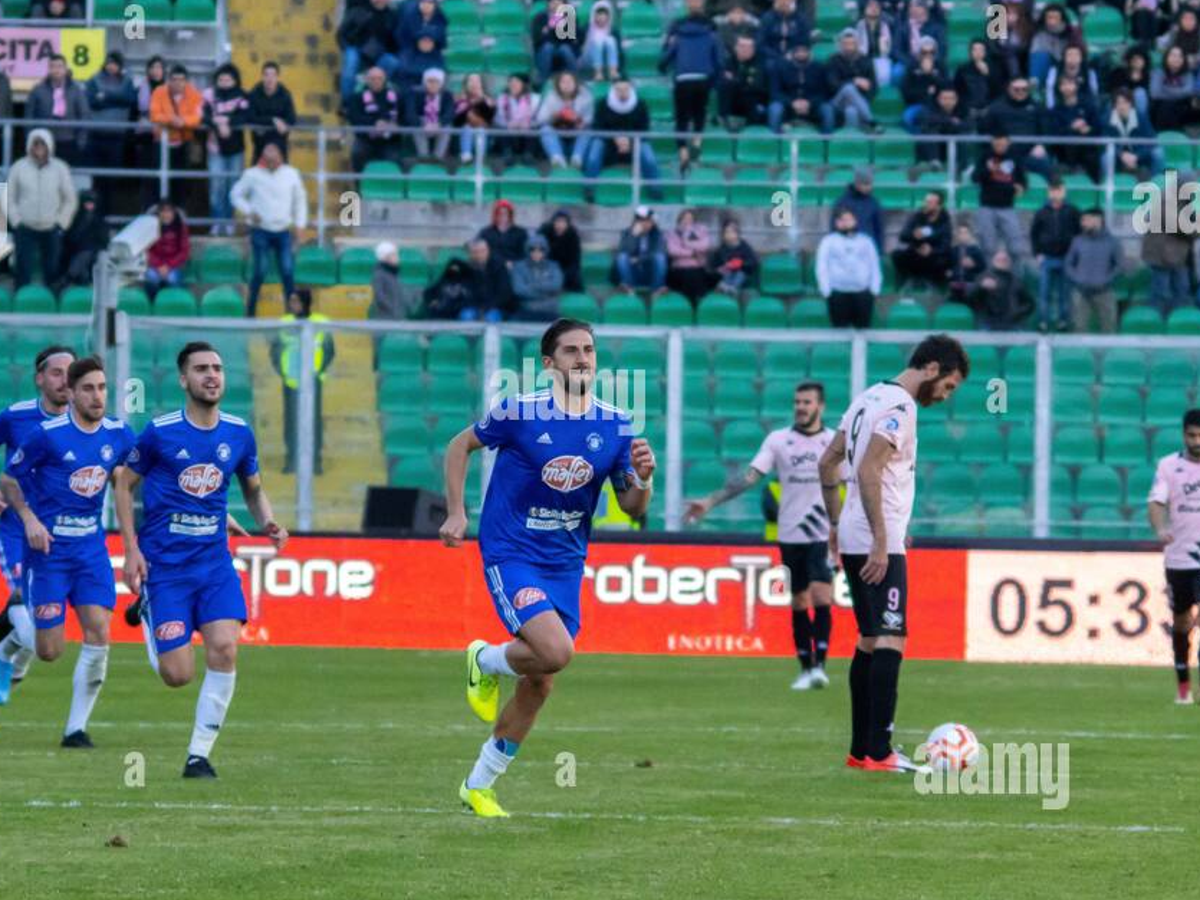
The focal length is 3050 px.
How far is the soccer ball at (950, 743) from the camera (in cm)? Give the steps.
Edges: (918, 750), (981, 750)
Physical span: about 33.0 cm
Apparent span = 981 - 918 = 63 px
Depth = focal length * physical span / apparent span = 3050 * 33.0 / 63 = 1597.6 cm
